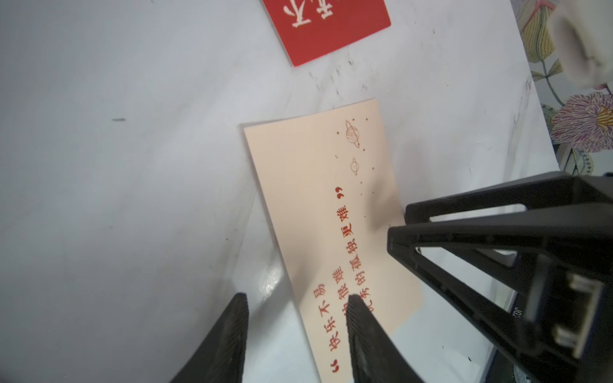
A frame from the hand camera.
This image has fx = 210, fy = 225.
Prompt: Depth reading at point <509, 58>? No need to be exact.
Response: 24 centimeters

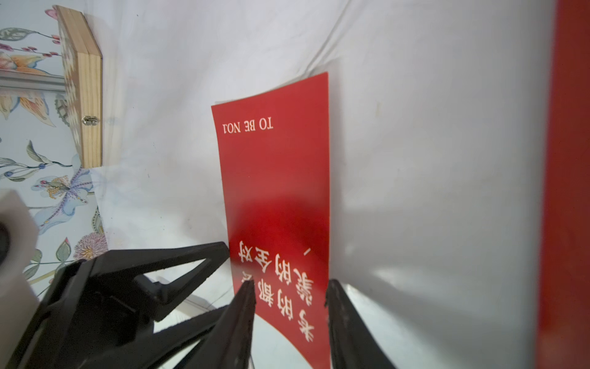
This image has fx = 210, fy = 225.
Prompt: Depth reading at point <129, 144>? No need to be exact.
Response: 28 centimeters

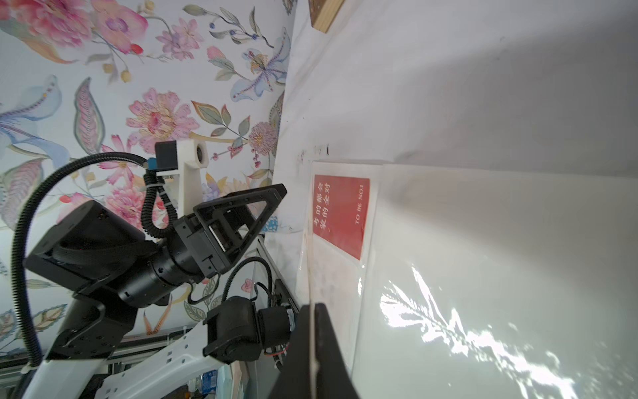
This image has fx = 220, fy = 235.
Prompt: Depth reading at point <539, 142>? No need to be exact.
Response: 14 centimeters

